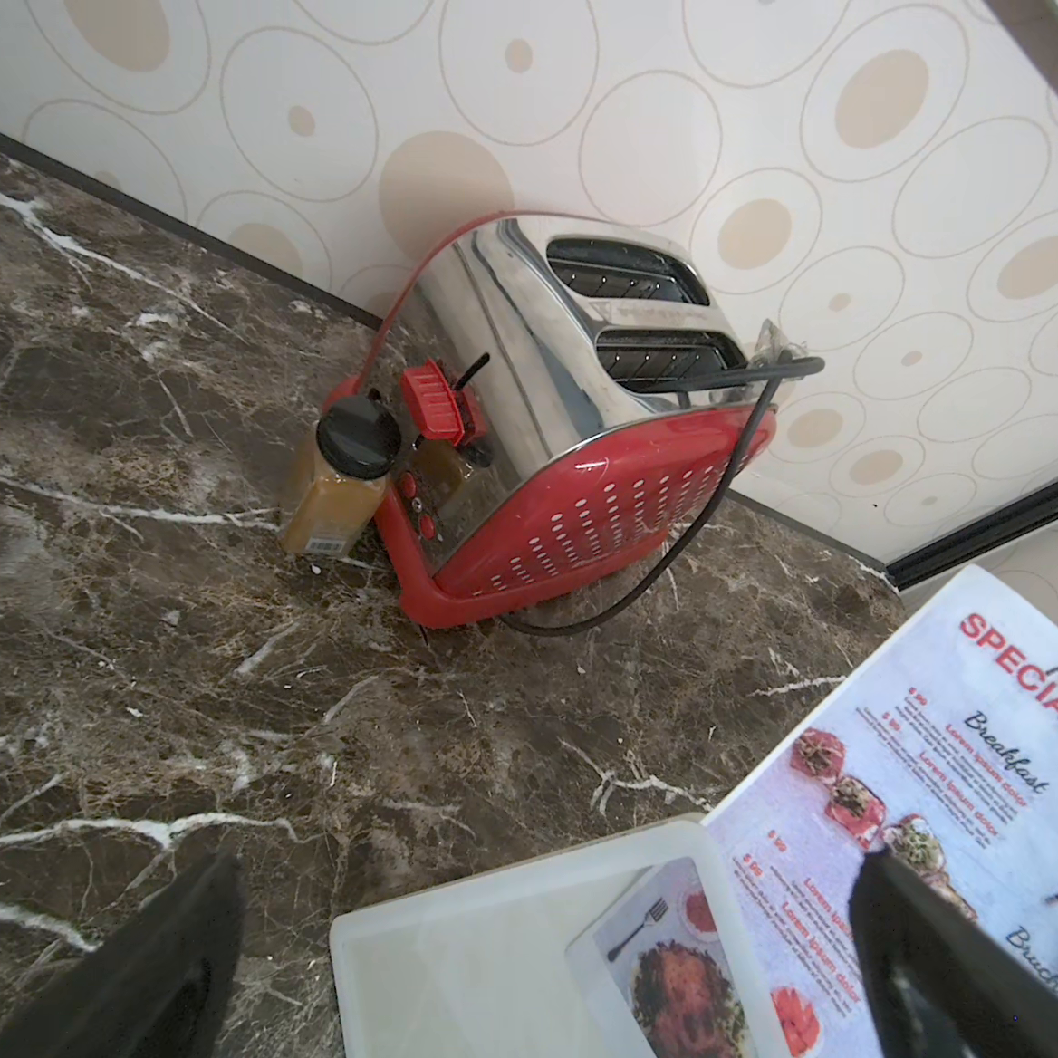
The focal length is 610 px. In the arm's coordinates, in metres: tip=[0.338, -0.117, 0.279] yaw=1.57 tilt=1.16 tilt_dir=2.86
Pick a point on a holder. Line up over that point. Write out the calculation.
Holder: pixel (481, 980)
Going straight down, the gripper lands at: (232, 960)
Gap right in the image ≈ 0.077 m
Gap up in the image ≈ -0.009 m
Image right, in the arm's axes = (cos(yaw), sin(yaw)) = (cos(1.57), sin(1.57)) = (0.001, 1.000)
Image up, in the arm's axes = (-sin(yaw), cos(yaw)) = (-1.000, 0.001)
Move = gap right × image right + gap up × image up = 0.077 × (0.001, 1.000) + (-0.009) × (-1.000, 0.001) = (0.009, 0.077) m
New position = tip + move = (0.338, -0.117) + (0.009, 0.077) = (0.347, -0.040) m
Length of the move = √(0.009² + 0.077²) = 0.078 m
Lined up already (within 0.02 m)? 0.078 ≥ 0.02, so no
